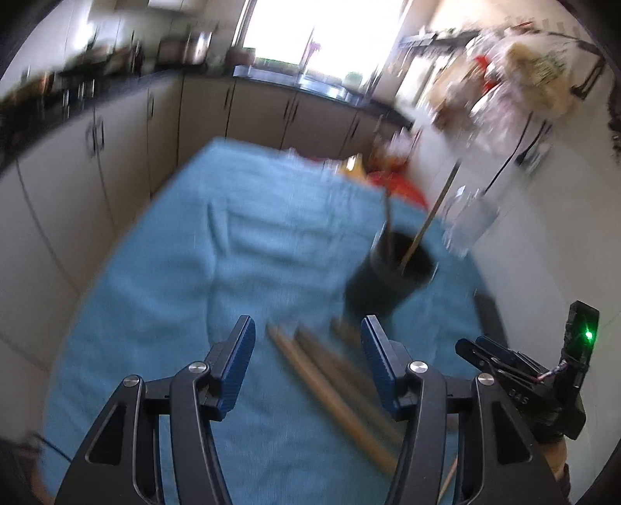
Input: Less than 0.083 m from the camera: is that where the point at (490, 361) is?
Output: No
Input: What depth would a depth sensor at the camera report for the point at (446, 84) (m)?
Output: Roughly 0.707 m
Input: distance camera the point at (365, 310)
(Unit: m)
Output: Roughly 0.287 m
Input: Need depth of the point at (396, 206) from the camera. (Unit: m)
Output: Roughly 0.547 m
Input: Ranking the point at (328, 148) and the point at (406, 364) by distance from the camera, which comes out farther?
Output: The point at (328, 148)
